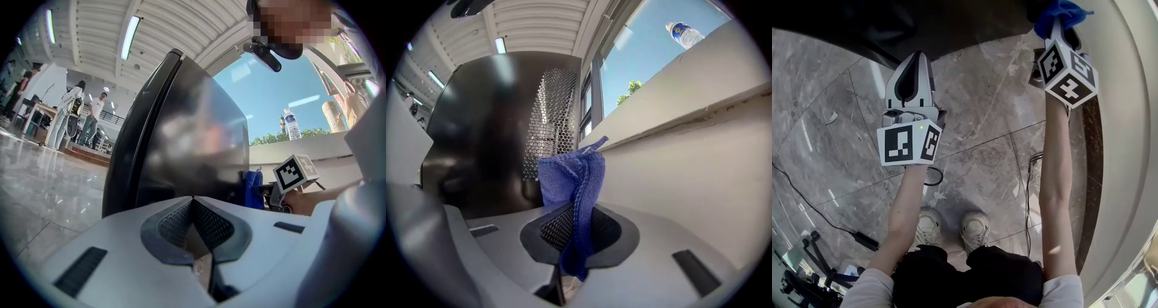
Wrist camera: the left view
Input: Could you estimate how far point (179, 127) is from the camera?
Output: approx. 5.5 in
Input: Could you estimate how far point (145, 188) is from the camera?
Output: approx. 3.9 in
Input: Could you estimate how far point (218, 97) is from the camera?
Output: approx. 9.0 in
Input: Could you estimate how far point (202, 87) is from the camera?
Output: approx. 7.4 in
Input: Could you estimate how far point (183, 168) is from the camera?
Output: approx. 5.3 in
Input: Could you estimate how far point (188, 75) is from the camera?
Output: approx. 6.5 in
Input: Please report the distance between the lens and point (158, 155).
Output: approx. 4.5 in
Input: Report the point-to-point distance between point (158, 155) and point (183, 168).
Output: approx. 1.7 in
